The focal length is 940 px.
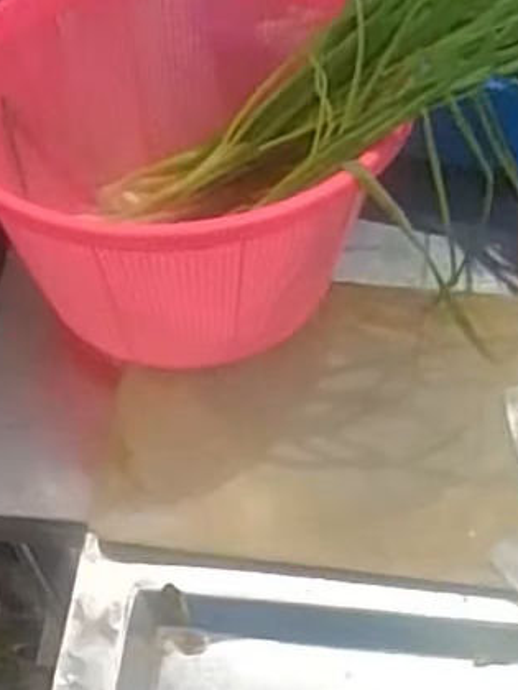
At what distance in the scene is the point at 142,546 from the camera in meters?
0.572

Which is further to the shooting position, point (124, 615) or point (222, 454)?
point (222, 454)

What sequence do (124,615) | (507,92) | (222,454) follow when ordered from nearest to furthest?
(124,615) < (222,454) < (507,92)

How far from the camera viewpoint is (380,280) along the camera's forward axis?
0.701 metres

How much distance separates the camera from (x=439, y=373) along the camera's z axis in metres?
0.644

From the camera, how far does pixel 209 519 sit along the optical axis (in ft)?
1.886

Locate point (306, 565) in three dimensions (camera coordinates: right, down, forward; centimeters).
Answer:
(2.9, 13.5, 56.1)

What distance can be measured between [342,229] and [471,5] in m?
0.140

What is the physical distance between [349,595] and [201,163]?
1.045 feet

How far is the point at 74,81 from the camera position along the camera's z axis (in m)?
0.771

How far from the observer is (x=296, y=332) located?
65.0cm

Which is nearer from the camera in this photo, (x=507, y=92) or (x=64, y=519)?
(x=64, y=519)

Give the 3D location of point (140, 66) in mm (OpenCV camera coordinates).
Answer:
(-92, -206, 760)

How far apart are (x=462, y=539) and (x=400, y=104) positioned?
0.815 ft

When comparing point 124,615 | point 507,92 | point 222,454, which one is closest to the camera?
point 124,615

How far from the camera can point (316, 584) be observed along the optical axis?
558 millimetres

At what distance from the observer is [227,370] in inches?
25.21

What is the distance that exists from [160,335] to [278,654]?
0.215 m

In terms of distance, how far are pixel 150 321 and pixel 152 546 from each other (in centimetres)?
14.0

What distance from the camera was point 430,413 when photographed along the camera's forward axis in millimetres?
625

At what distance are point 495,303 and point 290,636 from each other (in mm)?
283

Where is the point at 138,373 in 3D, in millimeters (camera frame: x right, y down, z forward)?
(-81, 20, 635)

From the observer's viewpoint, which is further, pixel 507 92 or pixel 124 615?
pixel 507 92
